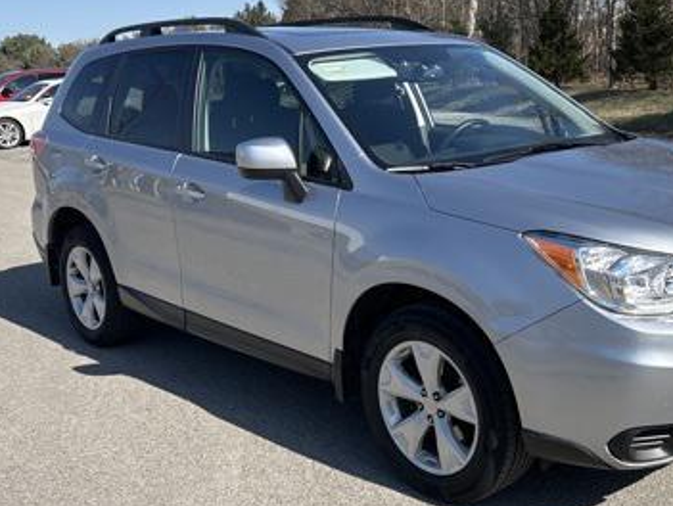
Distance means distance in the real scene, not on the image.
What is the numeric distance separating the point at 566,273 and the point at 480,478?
2.86ft

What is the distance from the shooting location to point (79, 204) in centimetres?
571

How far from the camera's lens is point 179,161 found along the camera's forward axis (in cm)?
484

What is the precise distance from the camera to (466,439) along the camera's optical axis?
357 centimetres

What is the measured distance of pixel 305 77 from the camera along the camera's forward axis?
13.9 ft

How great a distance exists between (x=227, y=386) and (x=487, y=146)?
79.2 inches

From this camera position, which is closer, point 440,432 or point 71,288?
point 440,432

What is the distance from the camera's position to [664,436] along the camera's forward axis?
10.2ft

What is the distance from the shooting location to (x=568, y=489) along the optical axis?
375cm

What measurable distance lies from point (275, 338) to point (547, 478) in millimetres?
1346

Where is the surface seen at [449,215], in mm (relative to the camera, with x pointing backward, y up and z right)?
(-3484, 139, 421)

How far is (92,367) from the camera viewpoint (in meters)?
5.60

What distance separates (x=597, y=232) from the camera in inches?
125

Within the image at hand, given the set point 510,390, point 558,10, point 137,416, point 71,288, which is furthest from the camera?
point 558,10

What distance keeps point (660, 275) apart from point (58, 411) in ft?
10.5

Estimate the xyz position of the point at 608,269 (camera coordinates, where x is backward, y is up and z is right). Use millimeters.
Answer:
(-3110, -54, 908)

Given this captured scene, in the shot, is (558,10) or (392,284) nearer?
(392,284)

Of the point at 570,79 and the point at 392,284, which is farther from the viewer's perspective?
the point at 570,79

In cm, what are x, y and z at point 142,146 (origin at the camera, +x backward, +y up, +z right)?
(-518, 58, -106)

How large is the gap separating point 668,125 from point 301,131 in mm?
18340

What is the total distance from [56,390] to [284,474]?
70.9 inches

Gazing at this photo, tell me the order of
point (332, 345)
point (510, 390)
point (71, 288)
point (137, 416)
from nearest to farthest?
point (510, 390)
point (332, 345)
point (137, 416)
point (71, 288)

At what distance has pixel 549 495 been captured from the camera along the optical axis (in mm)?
3716
